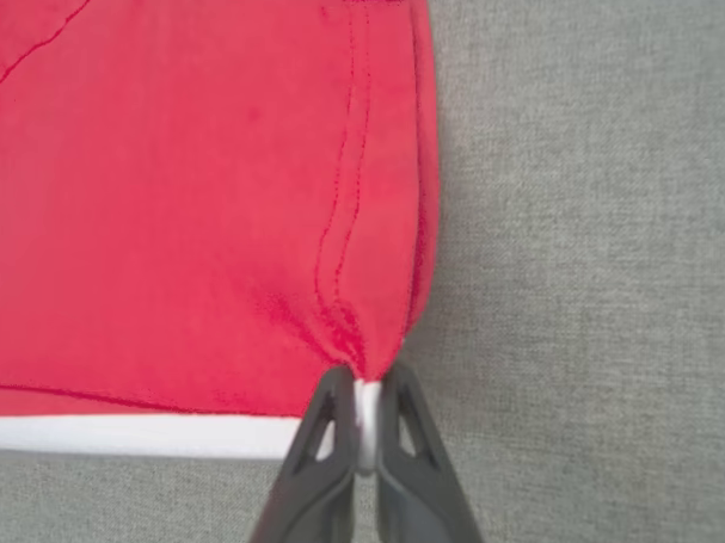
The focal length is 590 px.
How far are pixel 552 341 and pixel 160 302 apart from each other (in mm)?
111

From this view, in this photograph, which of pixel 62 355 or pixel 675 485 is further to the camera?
pixel 62 355

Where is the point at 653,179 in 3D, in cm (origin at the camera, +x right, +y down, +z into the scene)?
(6.7, -2.1, 13.5)

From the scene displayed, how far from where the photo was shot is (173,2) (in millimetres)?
199

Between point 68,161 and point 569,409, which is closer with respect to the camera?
point 569,409

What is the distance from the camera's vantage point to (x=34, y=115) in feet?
0.739

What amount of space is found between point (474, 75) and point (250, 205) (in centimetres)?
7.1

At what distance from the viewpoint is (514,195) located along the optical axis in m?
0.149

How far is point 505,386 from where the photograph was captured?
0.143 meters

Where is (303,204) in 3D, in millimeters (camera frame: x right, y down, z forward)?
(-16, -18, 159)

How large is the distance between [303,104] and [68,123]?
0.327ft

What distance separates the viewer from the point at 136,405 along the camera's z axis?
0.557 feet

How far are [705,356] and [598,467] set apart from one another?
0.033 m

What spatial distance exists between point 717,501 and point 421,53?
132 mm

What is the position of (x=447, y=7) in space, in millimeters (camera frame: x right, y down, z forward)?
(24, -75, 169)

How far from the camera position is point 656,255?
132mm

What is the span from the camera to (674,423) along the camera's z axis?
126mm

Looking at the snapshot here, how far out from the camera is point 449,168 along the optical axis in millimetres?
157

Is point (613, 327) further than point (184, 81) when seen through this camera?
No

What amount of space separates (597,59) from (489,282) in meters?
0.062

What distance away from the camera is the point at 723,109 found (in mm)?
132
